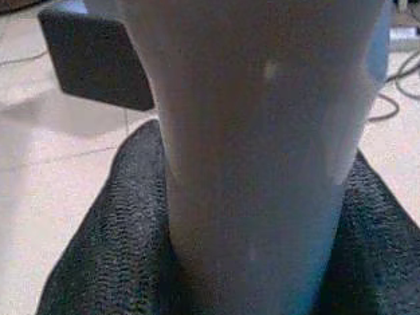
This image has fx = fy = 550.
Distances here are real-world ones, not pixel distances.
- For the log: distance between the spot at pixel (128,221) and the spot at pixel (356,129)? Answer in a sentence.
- My estimate is 1.1 in.
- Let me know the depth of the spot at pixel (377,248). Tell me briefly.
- 2.5 in from the camera.
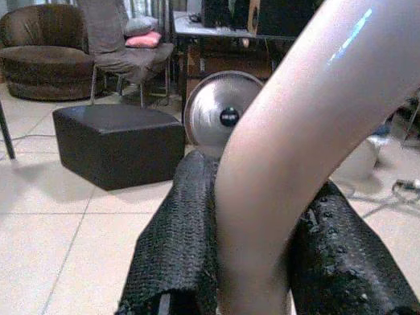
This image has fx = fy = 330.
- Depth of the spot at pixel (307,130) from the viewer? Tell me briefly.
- Close to 2.4 in.
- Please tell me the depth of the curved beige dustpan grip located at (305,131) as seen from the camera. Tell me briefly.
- Roughly 2.4 in.
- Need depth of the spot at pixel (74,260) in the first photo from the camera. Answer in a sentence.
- Its depth is about 2.5 in.
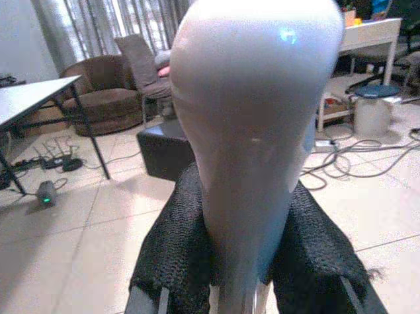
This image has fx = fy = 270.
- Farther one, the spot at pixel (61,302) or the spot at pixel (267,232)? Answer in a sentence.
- That would be the spot at pixel (61,302).
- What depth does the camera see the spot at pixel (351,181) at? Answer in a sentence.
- That's 49.1 in.
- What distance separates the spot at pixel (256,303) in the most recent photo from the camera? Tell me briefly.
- About 2.9 in.
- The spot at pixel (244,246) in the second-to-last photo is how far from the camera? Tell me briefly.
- Roughly 2.8 in.
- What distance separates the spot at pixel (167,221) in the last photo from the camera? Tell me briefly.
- Around 2.5 in.
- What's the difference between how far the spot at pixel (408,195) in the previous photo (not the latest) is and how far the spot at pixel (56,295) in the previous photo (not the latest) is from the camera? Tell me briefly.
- About 19.0 in further away.
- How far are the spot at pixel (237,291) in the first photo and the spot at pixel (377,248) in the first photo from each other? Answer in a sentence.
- I'd say 0.6 in.
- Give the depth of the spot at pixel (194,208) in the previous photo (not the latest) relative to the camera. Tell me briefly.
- Approximately 2.6 in.
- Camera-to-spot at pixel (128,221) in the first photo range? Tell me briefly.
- 2.5 in from the camera.
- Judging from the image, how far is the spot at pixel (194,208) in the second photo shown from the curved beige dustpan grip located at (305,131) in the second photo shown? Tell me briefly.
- Straight line: 1.0 in.
